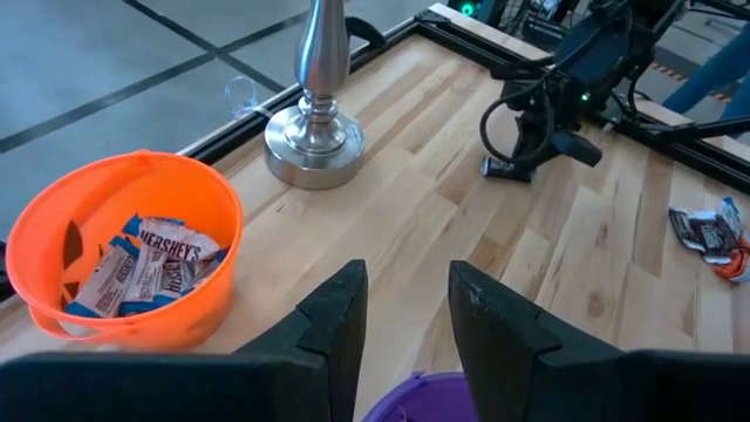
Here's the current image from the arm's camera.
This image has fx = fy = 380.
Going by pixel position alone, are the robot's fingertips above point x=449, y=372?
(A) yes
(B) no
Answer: A
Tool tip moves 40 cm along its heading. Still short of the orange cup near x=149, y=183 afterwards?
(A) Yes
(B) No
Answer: B
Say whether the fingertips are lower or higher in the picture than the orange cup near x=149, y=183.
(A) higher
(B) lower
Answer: B
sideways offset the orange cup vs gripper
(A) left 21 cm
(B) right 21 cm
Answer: A
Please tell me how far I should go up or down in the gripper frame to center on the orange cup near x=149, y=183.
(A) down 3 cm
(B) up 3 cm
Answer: A
